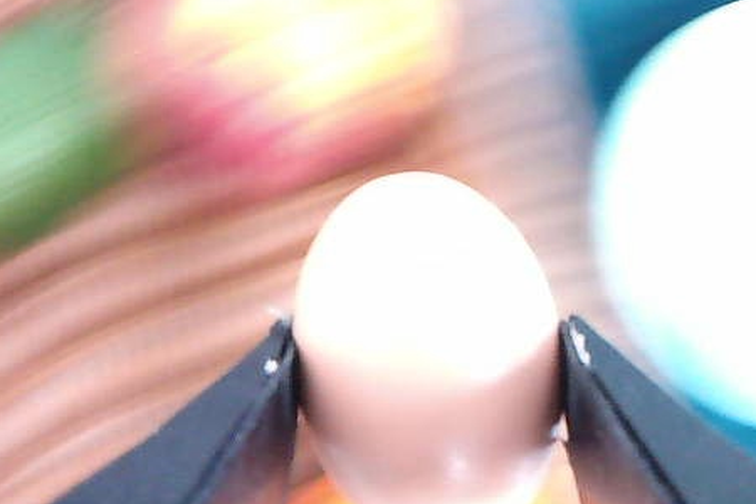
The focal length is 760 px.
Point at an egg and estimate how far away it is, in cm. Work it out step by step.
Pixel: (425, 320)
Endpoints: (301, 365), (556, 356)
Span in the image = √((556 - 301)² + (365 - 356)²) = 255 px
Physical span ≈ 3.7 cm
Depth = focal length · physical span / span in the image = 760 · 3.7 / 255 = 11.0 cm
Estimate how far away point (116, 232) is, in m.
0.25
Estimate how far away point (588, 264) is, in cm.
28.1
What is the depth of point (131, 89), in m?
0.23
